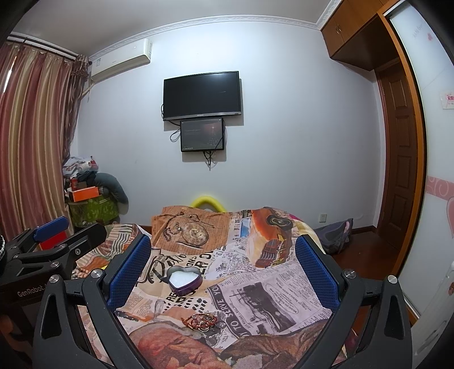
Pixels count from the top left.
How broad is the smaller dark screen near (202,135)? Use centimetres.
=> 38.1
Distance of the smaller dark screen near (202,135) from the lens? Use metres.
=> 1.491
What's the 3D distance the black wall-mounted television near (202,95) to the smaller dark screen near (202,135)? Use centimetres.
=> 38.2
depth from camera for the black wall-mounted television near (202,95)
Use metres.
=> 1.423
